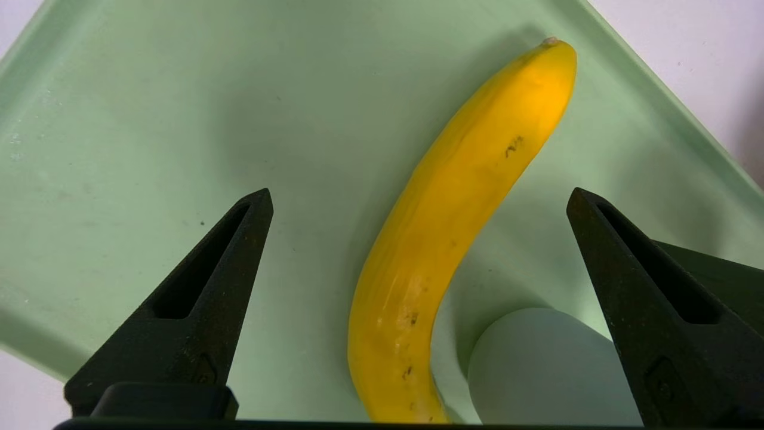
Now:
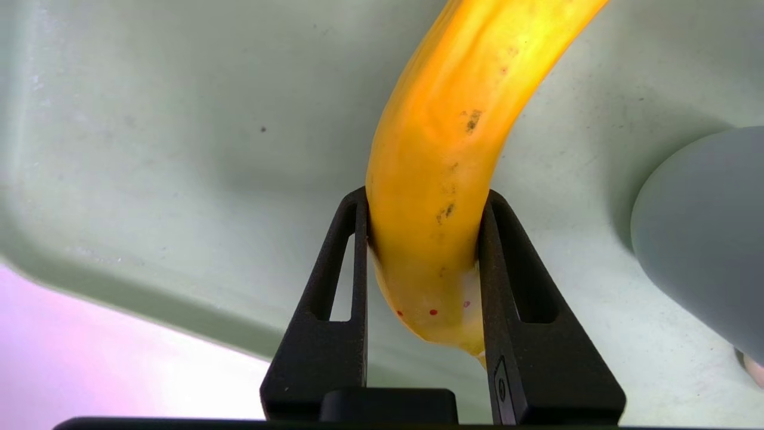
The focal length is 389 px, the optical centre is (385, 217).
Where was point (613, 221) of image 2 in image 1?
[459, 355]
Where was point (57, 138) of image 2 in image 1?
[12, 185]
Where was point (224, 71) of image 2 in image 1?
[184, 173]
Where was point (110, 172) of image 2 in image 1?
[52, 224]
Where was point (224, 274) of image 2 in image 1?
hidden
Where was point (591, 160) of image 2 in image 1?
[449, 306]
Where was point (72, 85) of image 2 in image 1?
[47, 148]
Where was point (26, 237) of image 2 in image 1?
out of view
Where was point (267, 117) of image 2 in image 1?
[207, 215]
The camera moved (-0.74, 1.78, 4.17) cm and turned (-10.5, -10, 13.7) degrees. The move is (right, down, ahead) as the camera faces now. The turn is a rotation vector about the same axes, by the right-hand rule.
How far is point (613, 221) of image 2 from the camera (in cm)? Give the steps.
Match in image 1: (459, 355)
Lens distortion: small
Without the rotation = (459, 355) rotated by (10.5, 10, -13.7) degrees = (550, 255)
Shift in x = 550 − 613 = -63 px
Pixels from centre = 550 − 385 = 165 px
Depth = (focal length × move right − pixels from centre × move ahead) / shift = (389 × (-0.74) − 165 × 4.17) / (-63) = (-287.86 − 688.05) / (-63) = -975.91 / (-63) = 15.5 cm
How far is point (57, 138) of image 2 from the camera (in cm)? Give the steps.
Match in image 1: (12, 185)
Lens distortion: small
Without the rotation = (12, 185) rotated by (10.5, 10, -13.7) degrees = (116, 193)
Shift in x = 116 − 57 = 59 px
Pixels from centre = 116 − 385 = -269 px
Depth = (focal length × move right − pixels from centre × move ahead) / shift = (389 × (-0.74) − (-269) × 4.17) / 59 = (-287.86 − (-1121.73)) / 59 = 833.87 / 59 = 14.1 cm
